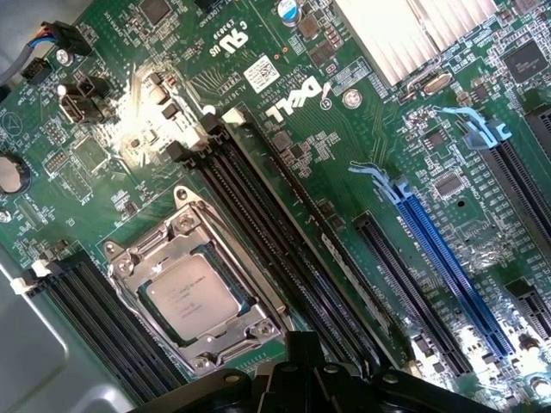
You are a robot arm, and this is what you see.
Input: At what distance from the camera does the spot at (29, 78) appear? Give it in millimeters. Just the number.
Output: 170
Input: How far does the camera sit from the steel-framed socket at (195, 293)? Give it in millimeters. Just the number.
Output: 179
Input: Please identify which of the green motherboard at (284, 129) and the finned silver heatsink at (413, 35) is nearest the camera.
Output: finned silver heatsink
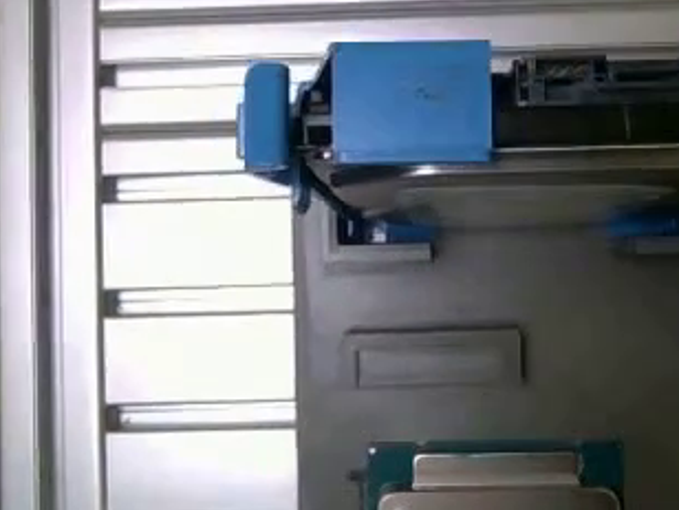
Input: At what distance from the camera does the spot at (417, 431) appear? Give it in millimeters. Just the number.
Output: 276
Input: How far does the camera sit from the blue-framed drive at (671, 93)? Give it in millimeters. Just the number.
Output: 135
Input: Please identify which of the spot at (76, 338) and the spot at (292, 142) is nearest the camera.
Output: spot at (292, 142)
